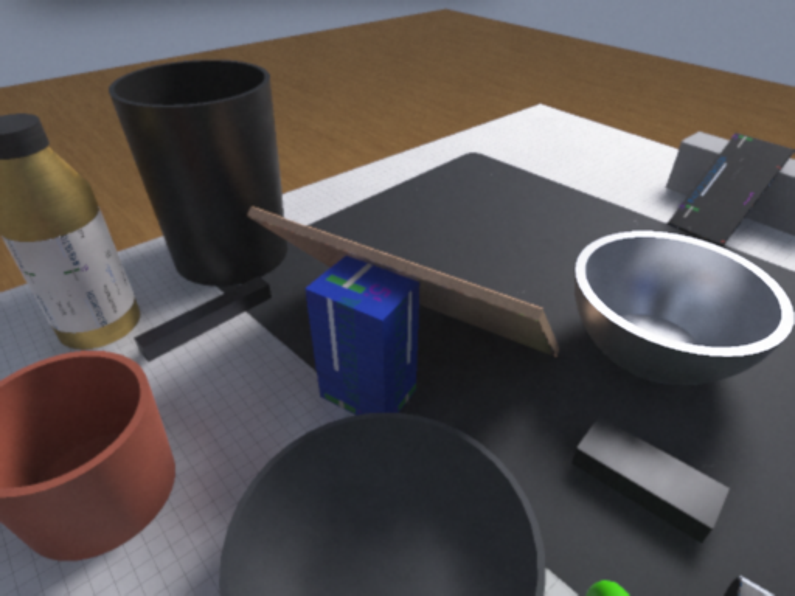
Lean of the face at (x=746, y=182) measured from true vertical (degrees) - 54 degrees
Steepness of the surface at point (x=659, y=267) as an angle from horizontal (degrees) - 68 degrees
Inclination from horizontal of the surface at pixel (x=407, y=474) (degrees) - 35 degrees
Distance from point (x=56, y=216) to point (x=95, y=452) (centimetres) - 12.8 centimeters
